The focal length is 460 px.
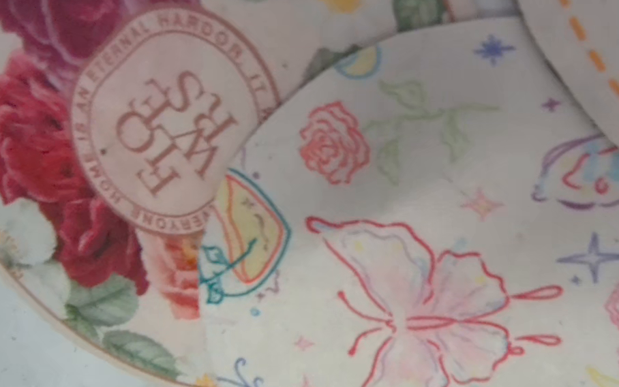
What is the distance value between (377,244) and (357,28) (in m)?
0.056

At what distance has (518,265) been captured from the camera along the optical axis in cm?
11.6

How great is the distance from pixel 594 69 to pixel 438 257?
6.2 centimetres

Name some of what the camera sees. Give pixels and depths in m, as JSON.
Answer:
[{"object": "butterfly coaster", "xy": [426, 302], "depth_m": 0.132}, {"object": "rose coaster", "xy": [72, 11], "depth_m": 0.145}]

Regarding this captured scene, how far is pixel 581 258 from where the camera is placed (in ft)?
0.356

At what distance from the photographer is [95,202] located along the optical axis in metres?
0.166

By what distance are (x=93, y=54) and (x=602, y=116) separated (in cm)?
13.7

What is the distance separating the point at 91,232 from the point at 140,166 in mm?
31

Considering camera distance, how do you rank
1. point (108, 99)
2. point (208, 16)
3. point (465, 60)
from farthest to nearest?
point (108, 99) > point (208, 16) > point (465, 60)

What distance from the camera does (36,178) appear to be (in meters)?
0.171

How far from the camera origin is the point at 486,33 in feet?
0.327

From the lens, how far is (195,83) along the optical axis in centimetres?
13.7

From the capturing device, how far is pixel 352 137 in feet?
0.403

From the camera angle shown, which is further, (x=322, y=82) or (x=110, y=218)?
(x=110, y=218)

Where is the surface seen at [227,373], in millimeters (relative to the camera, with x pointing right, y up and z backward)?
(-24, -56, -170)

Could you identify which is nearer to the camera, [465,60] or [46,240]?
[465,60]

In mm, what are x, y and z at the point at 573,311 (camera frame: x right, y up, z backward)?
(73, -31, -114)

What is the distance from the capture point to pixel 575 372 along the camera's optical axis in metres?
0.120
